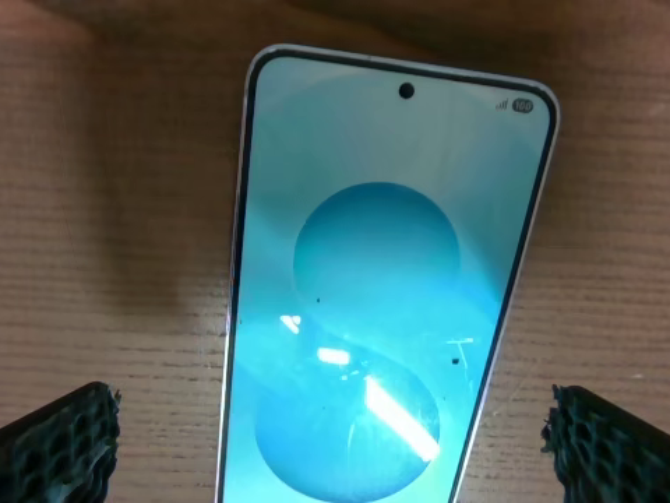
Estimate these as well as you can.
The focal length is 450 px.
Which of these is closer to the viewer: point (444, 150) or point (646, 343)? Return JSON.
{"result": "point (444, 150)"}
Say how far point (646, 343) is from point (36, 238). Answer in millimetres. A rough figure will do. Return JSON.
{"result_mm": 166}
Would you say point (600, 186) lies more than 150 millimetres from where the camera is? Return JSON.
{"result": false}
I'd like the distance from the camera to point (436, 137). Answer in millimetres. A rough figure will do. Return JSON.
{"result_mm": 101}
